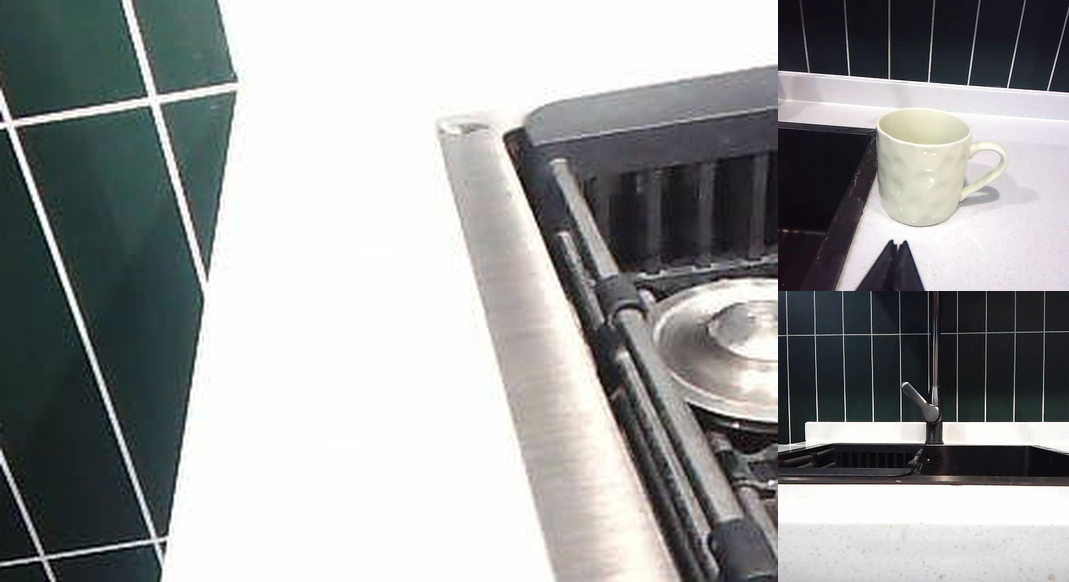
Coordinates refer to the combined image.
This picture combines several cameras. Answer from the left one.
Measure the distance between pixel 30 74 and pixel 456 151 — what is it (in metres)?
0.255

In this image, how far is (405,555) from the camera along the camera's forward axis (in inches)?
8.92

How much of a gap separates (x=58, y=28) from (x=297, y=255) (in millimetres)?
254

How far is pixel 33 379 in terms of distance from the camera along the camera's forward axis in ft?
2.068

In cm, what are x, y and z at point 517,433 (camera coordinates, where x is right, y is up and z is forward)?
(3.1, -3.5, 25.9)

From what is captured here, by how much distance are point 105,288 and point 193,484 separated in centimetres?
36.7

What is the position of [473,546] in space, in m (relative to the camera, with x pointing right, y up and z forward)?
(0.018, -0.055, 0.227)

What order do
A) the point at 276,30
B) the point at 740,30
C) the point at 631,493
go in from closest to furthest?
the point at 631,493
the point at 740,30
the point at 276,30

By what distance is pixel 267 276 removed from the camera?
341mm

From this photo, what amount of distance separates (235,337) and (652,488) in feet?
0.412

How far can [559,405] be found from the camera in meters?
0.266

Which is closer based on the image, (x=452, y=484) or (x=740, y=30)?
(x=452, y=484)

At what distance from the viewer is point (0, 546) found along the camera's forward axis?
0.693 metres

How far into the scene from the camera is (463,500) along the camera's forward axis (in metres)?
0.240

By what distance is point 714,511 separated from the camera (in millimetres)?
237

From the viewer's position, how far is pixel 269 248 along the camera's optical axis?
1.173ft

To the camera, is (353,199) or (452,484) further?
(353,199)

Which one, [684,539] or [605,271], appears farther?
[605,271]

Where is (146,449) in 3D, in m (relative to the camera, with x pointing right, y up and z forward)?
(-0.153, -0.101, 0.658)

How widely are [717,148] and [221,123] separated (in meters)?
0.264

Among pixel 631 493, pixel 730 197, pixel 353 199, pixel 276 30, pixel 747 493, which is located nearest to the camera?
pixel 631 493

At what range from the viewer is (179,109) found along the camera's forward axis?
551 millimetres

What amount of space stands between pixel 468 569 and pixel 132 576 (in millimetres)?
542
